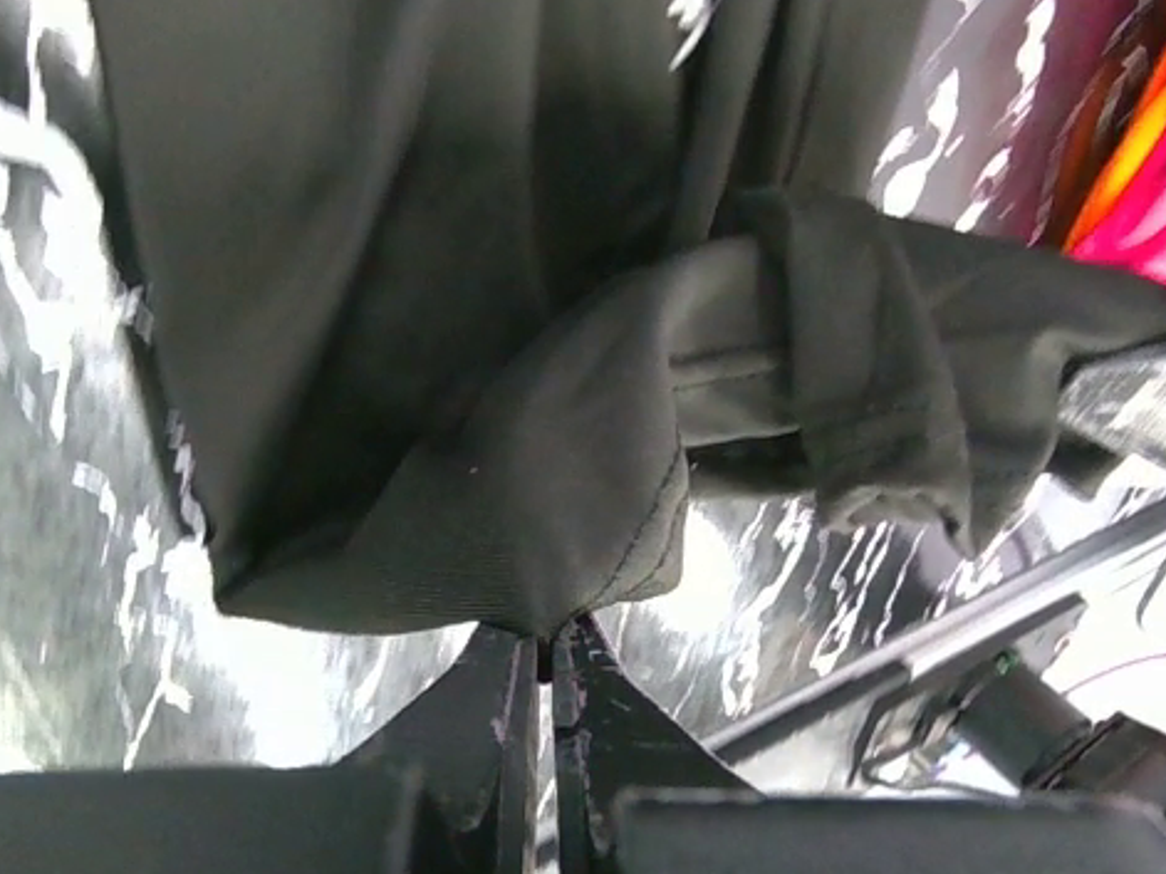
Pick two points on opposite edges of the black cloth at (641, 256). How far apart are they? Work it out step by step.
True size: about 18.8 cm
Edges: (120, 256), (1055, 256)
Size in the image = 1055 - 120 = 935 px
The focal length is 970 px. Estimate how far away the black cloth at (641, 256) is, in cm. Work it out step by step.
Distance from the camera = focal length * true size / size in the image = 970 * 18.8 / 935 = 19.5 cm
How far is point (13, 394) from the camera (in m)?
0.19
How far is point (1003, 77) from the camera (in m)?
0.30
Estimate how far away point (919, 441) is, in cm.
16.8
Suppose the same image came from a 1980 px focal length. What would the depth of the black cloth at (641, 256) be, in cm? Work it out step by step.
Distance from the camera = focal length * true size / size in the image = 1980 * 18.8 / 935 = 39.8 cm
